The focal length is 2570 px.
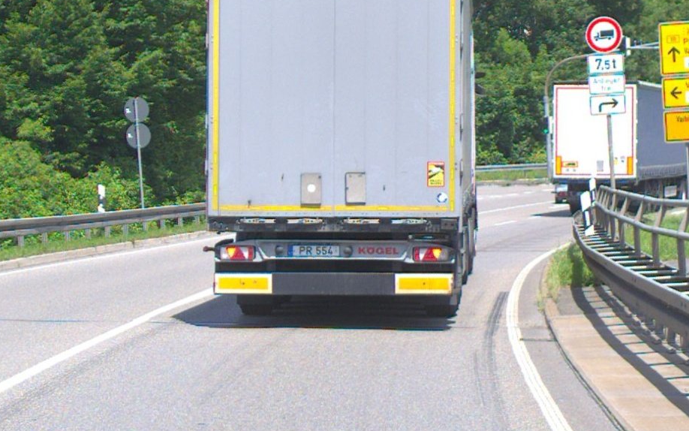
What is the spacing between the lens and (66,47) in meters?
62.8

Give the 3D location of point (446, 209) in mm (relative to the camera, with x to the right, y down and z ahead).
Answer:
(988, -56, 24915)

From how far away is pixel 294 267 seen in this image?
996 inches

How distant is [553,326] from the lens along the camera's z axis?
2654 centimetres

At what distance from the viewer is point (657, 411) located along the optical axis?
634 inches

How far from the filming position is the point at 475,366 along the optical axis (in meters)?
20.6

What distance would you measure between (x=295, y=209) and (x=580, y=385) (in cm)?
669

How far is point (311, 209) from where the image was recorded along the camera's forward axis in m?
25.0

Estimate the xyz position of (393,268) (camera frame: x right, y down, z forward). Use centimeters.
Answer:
(51, 53, 2634)

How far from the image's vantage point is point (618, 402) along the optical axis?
17420 mm

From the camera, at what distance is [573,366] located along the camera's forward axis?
67.2 ft

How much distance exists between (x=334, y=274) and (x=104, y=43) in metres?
39.2

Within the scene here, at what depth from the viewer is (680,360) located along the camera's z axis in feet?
65.8

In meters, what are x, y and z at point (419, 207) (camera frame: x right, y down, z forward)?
(0.72, -0.08, 25.03)

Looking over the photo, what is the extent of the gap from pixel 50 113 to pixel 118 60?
2334mm

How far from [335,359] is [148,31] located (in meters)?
46.2

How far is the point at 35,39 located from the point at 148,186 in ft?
16.5

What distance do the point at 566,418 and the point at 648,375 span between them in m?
2.57
